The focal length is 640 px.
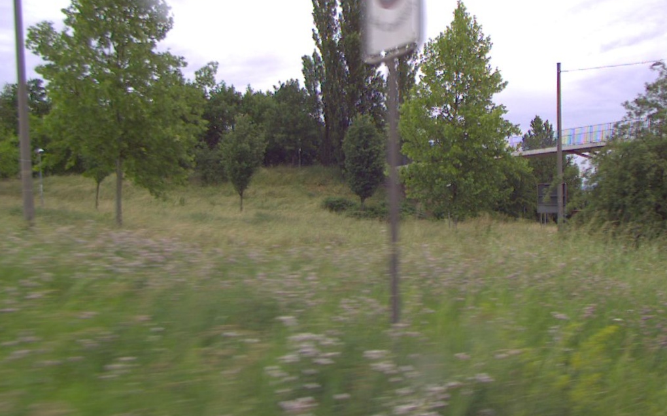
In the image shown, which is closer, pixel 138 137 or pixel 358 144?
pixel 138 137

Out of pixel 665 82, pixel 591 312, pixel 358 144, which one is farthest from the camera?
pixel 358 144

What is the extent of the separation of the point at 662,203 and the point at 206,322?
11051 mm

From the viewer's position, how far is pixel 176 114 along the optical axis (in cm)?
2928

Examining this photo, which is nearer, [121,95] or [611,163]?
[611,163]

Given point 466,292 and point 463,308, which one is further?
point 466,292

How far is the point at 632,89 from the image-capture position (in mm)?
12282

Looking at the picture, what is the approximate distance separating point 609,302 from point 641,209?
7967mm

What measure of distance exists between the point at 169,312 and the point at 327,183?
60.3m

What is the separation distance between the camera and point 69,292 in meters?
5.14

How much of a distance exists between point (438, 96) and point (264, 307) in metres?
33.3

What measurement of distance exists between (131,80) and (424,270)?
2252 centimetres

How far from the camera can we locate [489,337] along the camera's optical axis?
3.71 meters

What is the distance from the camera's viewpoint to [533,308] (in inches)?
192

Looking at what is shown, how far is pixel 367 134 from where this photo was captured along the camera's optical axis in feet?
170

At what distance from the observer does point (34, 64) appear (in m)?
26.0

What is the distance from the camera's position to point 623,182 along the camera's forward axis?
12612mm

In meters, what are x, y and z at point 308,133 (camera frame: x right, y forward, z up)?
(-2.42, 66.24, 7.30)

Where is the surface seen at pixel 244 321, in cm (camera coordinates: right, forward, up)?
(-56, 410, -69)

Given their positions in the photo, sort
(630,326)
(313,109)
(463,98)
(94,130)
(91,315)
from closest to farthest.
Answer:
(91,315)
(630,326)
(94,130)
(463,98)
(313,109)

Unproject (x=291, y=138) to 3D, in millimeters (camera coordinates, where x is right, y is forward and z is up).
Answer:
(-4127, 66495, 6796)

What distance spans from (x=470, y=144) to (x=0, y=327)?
3300 cm

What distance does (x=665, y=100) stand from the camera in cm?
1274
